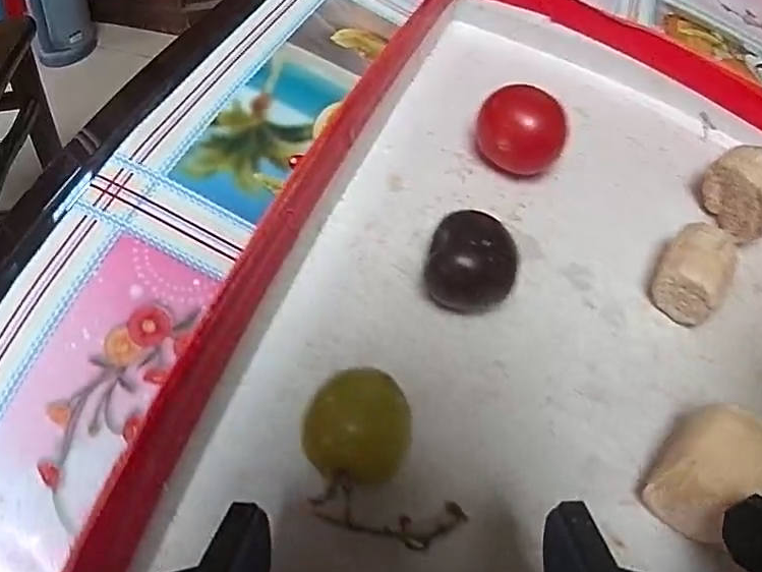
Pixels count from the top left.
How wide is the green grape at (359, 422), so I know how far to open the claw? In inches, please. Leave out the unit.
0.9

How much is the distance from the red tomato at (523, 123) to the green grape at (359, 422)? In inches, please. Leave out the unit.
4.4

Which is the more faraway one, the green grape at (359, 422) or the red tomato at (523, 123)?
red tomato

